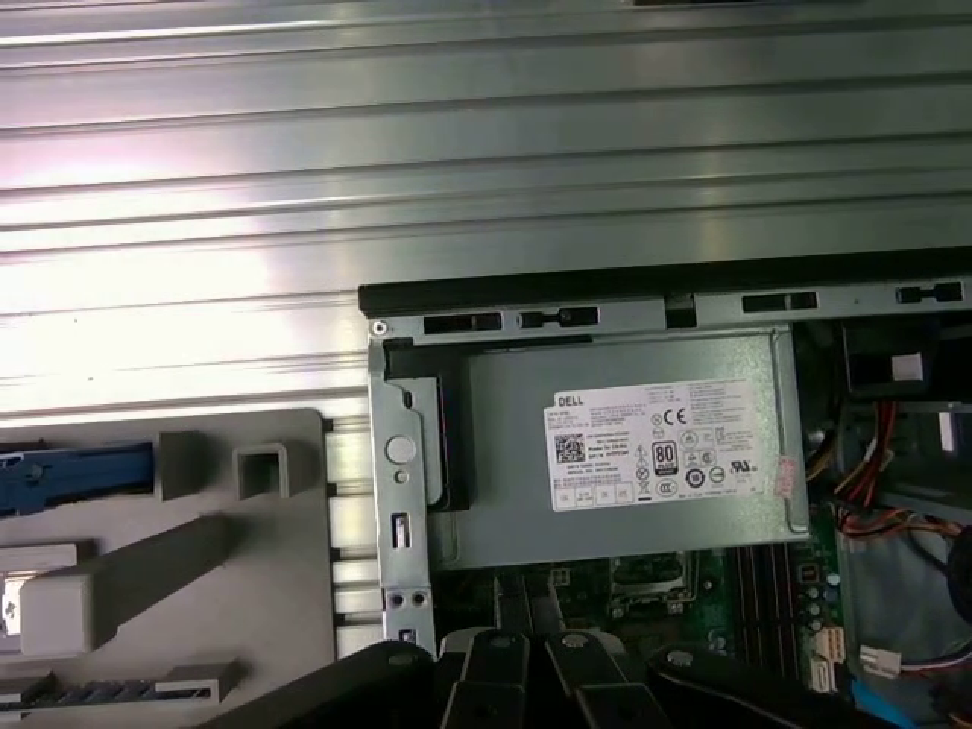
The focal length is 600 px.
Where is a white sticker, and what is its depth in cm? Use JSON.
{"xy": [640, 444], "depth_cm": 21.6}
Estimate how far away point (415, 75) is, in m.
0.385
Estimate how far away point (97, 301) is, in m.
0.374
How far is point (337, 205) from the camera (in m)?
0.380
